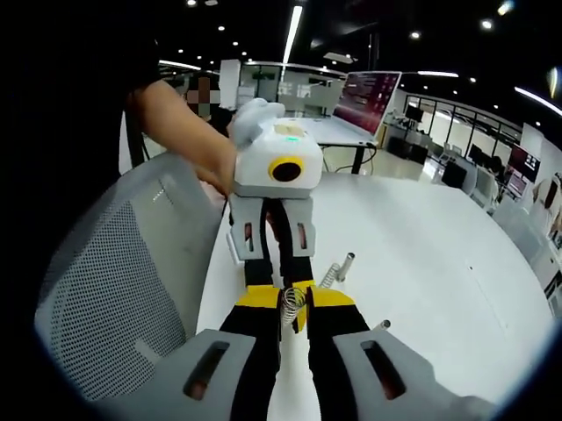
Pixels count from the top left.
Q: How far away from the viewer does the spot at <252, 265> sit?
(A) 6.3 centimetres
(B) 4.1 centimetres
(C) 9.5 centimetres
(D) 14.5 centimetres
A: (D) 14.5 centimetres
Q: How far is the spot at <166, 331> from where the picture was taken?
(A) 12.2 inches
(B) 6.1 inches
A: (B) 6.1 inches
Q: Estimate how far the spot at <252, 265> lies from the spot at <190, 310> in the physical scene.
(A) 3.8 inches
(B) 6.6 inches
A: (B) 6.6 inches
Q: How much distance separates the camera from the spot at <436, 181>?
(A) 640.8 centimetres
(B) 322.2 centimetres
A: (B) 322.2 centimetres
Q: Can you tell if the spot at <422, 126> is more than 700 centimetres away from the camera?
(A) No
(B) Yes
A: (A) No
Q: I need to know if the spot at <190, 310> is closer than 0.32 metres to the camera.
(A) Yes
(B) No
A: (A) Yes
